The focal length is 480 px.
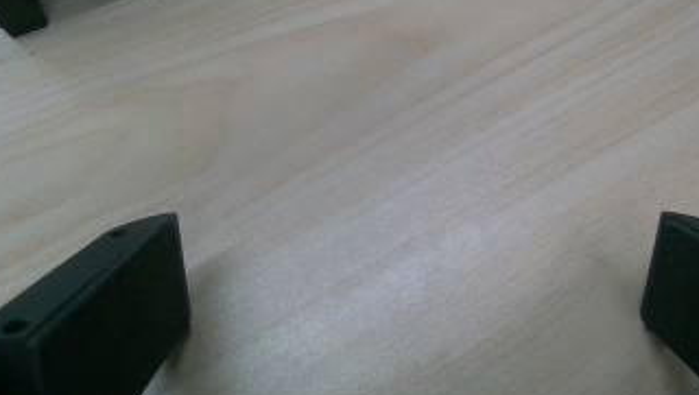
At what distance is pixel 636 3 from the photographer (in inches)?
4.05

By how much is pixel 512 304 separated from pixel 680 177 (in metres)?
0.041

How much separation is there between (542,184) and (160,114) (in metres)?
0.072

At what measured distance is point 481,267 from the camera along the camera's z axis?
0.076 metres

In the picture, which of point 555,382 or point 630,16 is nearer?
point 555,382

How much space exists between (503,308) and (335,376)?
0.091 ft

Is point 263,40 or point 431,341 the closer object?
point 431,341

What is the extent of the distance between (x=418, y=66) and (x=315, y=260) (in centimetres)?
4.5

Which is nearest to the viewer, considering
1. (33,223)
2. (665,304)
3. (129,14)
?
(665,304)

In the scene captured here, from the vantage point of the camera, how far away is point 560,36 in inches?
3.89

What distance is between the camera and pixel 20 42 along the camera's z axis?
0.329ft

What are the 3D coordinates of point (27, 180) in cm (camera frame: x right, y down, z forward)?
(-5.7, -0.3, 8.5)

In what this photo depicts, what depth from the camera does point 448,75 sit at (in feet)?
0.310

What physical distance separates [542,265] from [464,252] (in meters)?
0.013

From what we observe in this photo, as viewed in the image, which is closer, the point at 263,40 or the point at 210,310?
the point at 210,310

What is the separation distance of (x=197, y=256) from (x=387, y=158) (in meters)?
0.037

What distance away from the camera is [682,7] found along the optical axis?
0.102m

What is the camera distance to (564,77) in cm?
9.4

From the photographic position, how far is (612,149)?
0.086 meters

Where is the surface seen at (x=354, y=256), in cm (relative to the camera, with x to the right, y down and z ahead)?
(0.1, 1.0, 7.8)

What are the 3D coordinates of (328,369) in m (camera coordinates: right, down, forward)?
(-0.003, 0.025, 0.070)

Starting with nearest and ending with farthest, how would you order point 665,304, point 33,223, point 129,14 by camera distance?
point 665,304 < point 33,223 < point 129,14

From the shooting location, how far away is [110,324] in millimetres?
52
